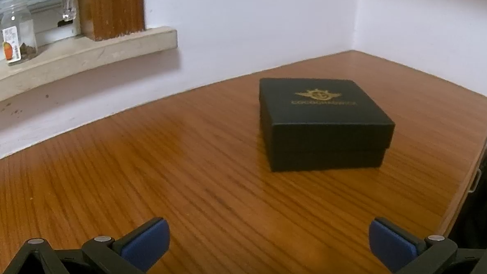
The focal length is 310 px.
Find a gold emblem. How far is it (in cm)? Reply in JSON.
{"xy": [316, 93], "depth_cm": 35.6}
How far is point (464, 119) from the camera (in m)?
0.48
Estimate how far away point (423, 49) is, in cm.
67.9
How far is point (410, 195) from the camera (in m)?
0.30
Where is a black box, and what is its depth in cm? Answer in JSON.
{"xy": [316, 125], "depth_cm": 29.6}
